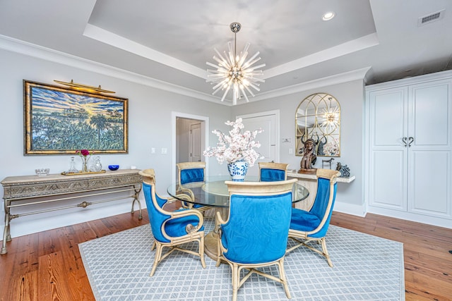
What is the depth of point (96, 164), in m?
3.13
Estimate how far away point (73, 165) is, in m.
2.96
